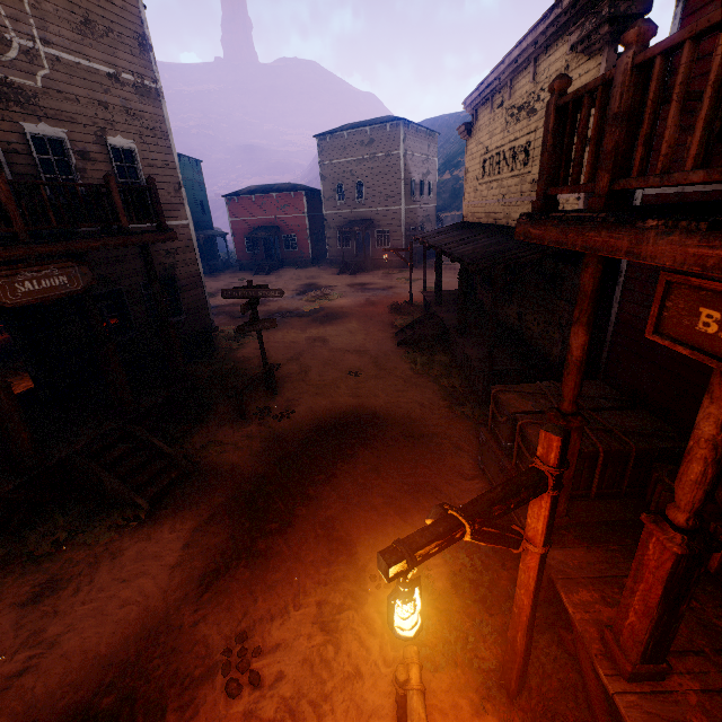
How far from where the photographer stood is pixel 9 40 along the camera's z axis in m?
8.02

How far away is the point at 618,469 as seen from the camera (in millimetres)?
5105

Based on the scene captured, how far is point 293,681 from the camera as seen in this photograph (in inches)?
166

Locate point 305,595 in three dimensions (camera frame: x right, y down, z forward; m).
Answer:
(-0.80, 3.34, 5.16)

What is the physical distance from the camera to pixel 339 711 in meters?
3.92

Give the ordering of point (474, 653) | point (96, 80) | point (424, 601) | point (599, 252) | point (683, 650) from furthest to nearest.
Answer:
point (96, 80) > point (424, 601) > point (474, 653) > point (683, 650) > point (599, 252)

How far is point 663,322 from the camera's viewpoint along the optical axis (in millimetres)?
2068

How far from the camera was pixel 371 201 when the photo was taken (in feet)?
101

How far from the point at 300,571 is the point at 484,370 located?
251 inches

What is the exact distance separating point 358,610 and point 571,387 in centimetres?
402

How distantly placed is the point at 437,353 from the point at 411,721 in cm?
1078

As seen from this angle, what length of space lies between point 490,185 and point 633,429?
436 inches

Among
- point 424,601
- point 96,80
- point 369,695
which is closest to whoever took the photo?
point 369,695

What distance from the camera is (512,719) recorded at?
3.78 metres

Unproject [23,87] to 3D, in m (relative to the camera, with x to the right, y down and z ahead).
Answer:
(-7.78, -6.30, 8.31)

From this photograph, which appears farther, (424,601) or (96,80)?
(96,80)

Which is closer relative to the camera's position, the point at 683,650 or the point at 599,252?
the point at 599,252

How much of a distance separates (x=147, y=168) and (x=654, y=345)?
1406 cm

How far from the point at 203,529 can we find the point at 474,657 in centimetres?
465

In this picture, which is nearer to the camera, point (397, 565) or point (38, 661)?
point (397, 565)

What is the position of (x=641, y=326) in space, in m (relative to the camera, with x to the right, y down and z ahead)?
(5.05, -0.62, 6.50)

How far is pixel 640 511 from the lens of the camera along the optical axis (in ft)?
16.2

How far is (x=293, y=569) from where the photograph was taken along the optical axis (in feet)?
18.2
